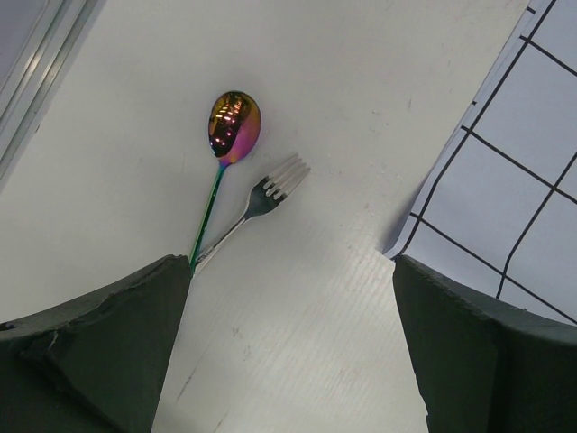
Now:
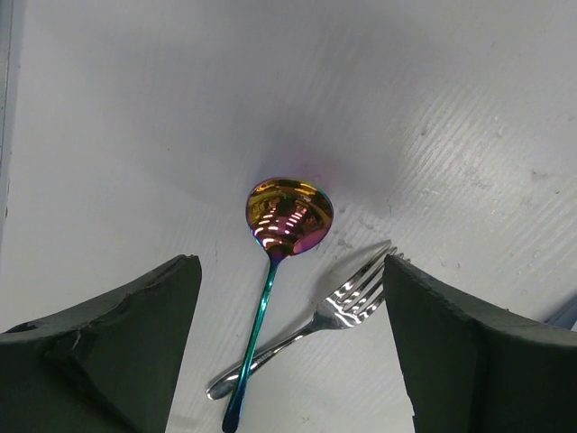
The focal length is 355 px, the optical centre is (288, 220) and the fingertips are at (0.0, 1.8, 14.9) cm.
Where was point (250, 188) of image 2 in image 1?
[213, 103]
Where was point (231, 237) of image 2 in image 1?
[195, 148]
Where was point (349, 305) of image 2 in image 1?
[271, 191]
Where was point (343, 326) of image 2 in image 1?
[268, 210]
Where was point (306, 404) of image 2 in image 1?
[237, 312]
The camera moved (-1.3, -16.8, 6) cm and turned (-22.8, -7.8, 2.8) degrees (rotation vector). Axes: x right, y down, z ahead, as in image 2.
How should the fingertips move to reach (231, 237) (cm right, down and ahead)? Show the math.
Same point in image 1: (195, 148)
Lens distortion: small
Without the rotation = (195, 148) rotated by (22.8, 7.8, -2.8) degrees = (226, -12)
Disparity in y = -12 − 237 = -249 px
Pixels from centre = -12 − 220 = -232 px
Depth = (focal length × move down − pixels from centre × move ahead) / disparity = (355 × (-16.8) − (-232) × 6) / (-249) = (-5964 − (-1392)) / (-249) = -4572 / (-249) = 18.4 cm
Right of the camera = (x − centre x) × depth / focal length = (231 − 288) × 18.4 / 355 = -3.0 cm
Down from the camera = (y − centre y) × depth / focal length = (237 − 220) × 18.4 / 355 = 0.9 cm
From the fingertips = (right, down, depth) − fingertips = (-3.0, 0.9, 18.4) − (0.0, 1.8, 14.9) = (-3.0, -0.9, 3.5) cm
Between the fingers? no
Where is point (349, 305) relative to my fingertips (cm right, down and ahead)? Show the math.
Same point in image 1: (271, 191)
Lens distortion: small
Without the rotation = (271, 191) rotated by (22.8, 7.8, -2.8) degrees = (316, 35)
Disparity in y = 35 − 305 = -270 px
Pixels from centre = 35 − 220 = -185 px
Depth = (focal length × move down − pixels from centre × move ahead) / disparity = (355 × (-16.8) − (-185) × 6) / (-270) = (-5964 − (-1110)) / (-270) = -4854 / (-270) = 18.0 cm
Right of the camera = (x − centre x) × depth / focal length = (349 − 288) × 18.0 / 355 = 3.1 cm
Down from the camera = (y − centre y) × depth / focal length = (305 − 220) × 18.0 / 355 = 4.3 cm
From the fingertips = (right, down, depth) − fingertips = (3.1, 4.3, 18.0) − (0.0, 1.8, 14.9) = (3.1, 2.5, 3.1) cm
Between the fingers? no
